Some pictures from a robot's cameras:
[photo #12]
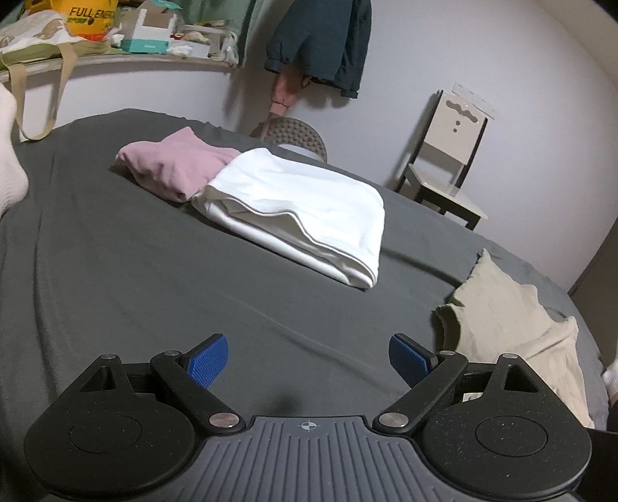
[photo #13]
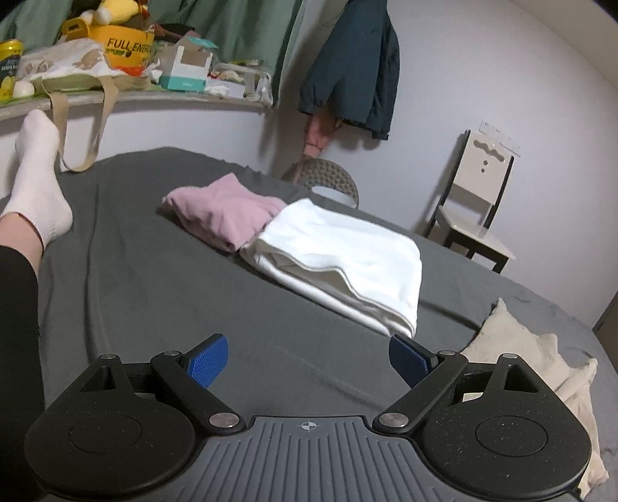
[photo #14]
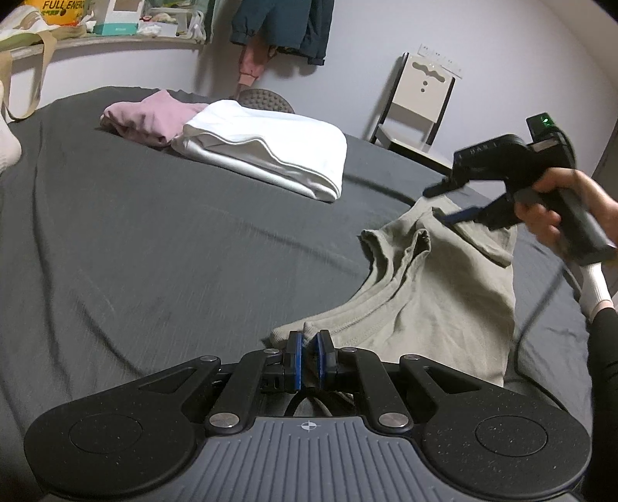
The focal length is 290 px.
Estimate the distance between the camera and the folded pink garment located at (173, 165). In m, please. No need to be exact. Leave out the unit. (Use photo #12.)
0.30
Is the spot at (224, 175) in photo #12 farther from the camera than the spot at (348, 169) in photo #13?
Nope
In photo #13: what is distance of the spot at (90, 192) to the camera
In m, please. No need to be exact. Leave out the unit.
0.36
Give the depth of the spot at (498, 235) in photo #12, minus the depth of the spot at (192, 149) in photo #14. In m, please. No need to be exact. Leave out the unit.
1.39
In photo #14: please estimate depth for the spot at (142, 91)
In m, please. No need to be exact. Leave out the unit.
0.51
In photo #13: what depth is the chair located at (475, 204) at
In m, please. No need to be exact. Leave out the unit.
1.50
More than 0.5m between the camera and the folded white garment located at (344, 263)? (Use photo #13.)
Nope
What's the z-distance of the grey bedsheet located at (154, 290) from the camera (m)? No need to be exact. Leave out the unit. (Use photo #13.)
0.26
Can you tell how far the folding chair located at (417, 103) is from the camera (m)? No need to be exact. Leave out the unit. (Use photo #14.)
1.41
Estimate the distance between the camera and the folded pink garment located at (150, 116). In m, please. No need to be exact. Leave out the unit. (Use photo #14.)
0.30
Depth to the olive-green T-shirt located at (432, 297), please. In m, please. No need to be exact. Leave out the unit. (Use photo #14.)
0.25
